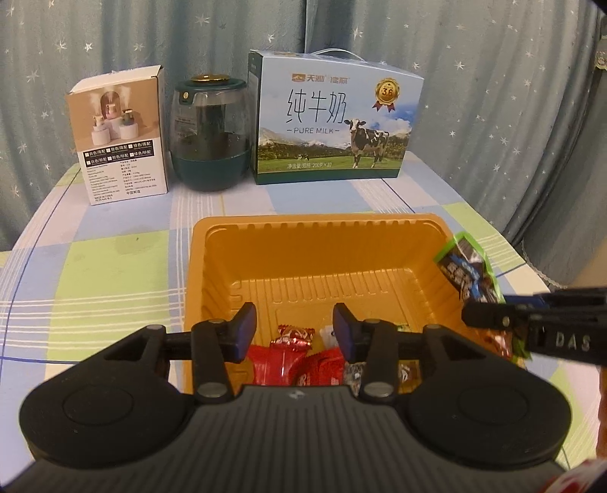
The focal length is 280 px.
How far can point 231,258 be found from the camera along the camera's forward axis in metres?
0.273

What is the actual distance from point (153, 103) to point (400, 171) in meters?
0.467

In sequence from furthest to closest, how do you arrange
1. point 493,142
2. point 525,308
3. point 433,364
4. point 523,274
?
point 493,142 > point 523,274 > point 525,308 > point 433,364

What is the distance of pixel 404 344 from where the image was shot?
0.298ft

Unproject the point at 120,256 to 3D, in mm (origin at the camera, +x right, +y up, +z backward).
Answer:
(-213, -21, -297)

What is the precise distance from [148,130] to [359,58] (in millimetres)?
351

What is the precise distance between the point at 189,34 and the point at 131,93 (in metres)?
0.299

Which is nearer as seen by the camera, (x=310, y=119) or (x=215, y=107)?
(x=215, y=107)

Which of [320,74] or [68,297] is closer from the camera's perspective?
[68,297]

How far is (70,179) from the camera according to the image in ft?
1.351

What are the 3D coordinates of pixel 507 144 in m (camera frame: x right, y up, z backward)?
(0.809, 0.365, -0.811)

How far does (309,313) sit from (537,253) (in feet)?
4.332

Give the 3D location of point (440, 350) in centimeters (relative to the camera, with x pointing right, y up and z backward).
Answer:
(4.4, -3.4, -7.4)

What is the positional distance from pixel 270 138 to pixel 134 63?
1.135ft

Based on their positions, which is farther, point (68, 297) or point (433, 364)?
point (68, 297)

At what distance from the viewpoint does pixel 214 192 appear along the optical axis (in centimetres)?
41.6

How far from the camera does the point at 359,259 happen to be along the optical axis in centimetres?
30.9

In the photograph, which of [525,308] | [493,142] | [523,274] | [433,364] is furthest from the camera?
[493,142]

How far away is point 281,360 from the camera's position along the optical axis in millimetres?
200

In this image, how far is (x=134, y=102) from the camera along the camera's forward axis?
0.297 metres

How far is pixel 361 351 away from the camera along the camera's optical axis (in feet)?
0.312

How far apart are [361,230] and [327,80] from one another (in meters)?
0.232

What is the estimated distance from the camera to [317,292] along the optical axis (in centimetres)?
29.2
